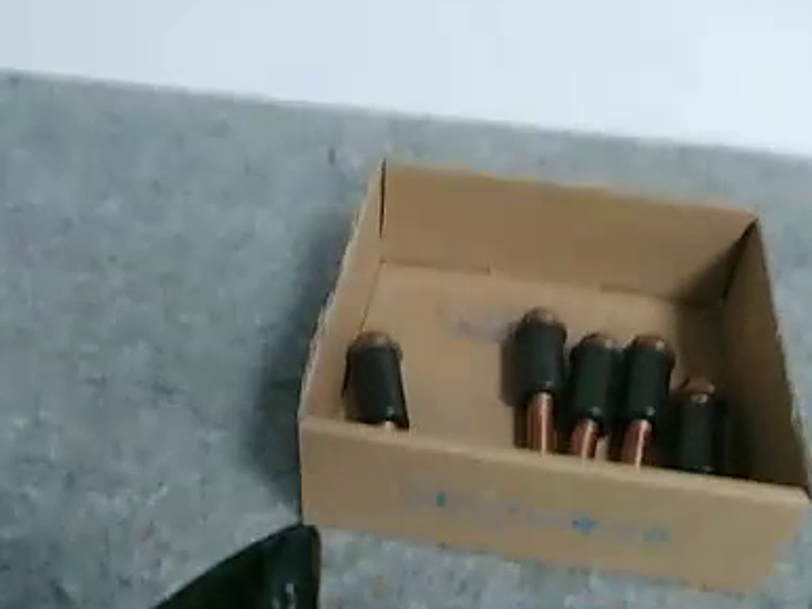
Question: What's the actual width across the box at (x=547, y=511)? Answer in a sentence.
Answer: Width-wise, the box at (x=547, y=511) comes in at 6.3 inches.

